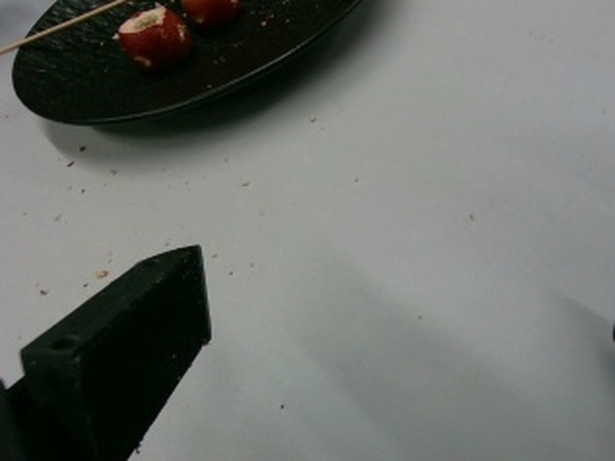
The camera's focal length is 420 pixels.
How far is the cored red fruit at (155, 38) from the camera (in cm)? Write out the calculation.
Physical span ≈ 3.1 cm
Opposite edges: (126, 53), (185, 23)
Span in pixels = √((185 − 126)² + (53 − 23)²) = 66 px
Distance = focal length × physical span / span in pixels = 420 × 3.1 / 66 = 19.7 cm
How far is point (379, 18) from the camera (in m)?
0.21
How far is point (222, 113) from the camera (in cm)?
19.4
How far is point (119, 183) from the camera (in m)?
0.18
